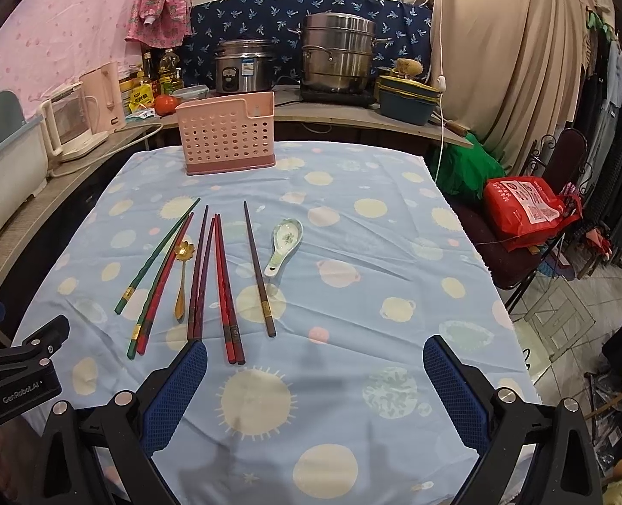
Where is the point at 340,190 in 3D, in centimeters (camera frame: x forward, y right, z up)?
(45.0, 5.0, 10.8)

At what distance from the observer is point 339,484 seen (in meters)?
0.148

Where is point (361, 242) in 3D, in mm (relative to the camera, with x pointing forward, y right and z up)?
(350, 67, 14)

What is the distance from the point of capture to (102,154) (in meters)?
0.480

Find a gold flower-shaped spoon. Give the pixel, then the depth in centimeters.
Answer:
(183, 275), 29.8 centimeters

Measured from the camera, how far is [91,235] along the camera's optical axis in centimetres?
35.0

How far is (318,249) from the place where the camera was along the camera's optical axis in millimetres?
338

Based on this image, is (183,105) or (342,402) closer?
(342,402)

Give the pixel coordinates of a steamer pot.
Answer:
[339,56]

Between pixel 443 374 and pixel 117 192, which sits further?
pixel 117 192

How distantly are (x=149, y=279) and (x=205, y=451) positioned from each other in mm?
217

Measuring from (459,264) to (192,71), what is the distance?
4.912 feet

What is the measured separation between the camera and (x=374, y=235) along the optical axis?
0.361 meters

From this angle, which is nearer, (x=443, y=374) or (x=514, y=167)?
(x=443, y=374)

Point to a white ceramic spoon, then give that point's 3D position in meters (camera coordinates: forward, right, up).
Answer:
(284,247), at (0.335, -0.034, 0.007)

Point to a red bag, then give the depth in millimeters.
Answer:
(526, 210), 748 millimeters

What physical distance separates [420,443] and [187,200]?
467 millimetres

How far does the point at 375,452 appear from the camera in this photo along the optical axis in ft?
0.549

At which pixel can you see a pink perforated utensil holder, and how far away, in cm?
[227, 135], 45.1 cm

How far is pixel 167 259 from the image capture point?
31.4 cm

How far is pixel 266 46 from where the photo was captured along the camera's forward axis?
2.766 feet

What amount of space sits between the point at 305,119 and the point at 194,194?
46.3 cm
